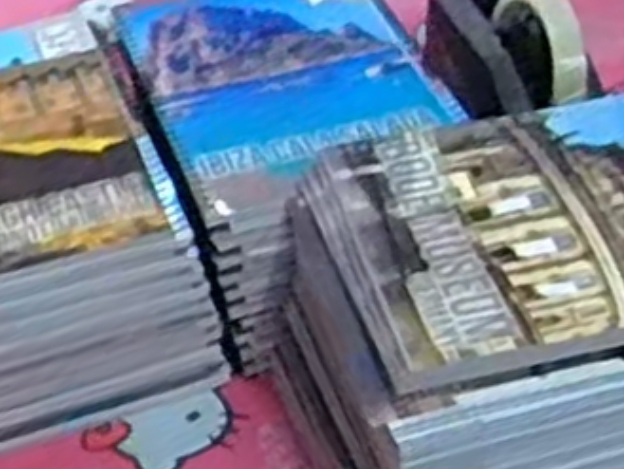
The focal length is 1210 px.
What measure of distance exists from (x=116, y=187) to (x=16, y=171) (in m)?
0.054

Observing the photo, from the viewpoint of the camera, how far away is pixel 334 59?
688 millimetres

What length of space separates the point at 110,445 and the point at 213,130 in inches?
6.85

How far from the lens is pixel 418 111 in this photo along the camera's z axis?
2.140 feet

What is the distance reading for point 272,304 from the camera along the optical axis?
632mm

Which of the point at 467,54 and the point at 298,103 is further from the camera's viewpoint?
the point at 467,54

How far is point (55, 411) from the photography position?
0.642 m

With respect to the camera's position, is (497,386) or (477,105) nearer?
(497,386)

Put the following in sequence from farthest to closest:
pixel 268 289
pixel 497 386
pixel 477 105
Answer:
pixel 477 105
pixel 268 289
pixel 497 386

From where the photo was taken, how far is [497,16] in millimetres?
762

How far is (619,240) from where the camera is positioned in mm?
551

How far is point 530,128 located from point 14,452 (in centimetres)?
31.5

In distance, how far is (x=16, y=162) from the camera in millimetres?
622

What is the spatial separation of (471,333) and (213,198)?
0.538 feet

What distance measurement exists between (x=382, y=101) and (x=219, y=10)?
0.125 m

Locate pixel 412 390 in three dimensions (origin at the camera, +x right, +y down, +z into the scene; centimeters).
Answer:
(4.3, 6.6, 51.2)

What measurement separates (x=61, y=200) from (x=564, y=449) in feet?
0.888

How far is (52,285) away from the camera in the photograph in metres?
0.585

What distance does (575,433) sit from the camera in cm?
53.6

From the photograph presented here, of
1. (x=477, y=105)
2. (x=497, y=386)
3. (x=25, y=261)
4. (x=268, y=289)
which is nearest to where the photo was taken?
(x=497, y=386)

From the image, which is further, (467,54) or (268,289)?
(467,54)

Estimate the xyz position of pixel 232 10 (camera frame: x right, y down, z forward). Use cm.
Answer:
(-4.7, -13.1, 72.4)

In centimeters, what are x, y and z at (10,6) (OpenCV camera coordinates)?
(-23.0, -17.3, 94.3)
